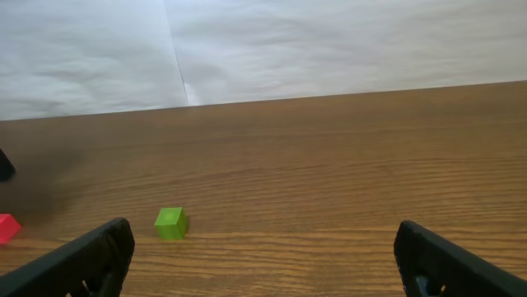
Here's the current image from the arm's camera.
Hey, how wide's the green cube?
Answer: That'd be about 0.036 m.
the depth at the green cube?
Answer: 0.304 m, roughly.
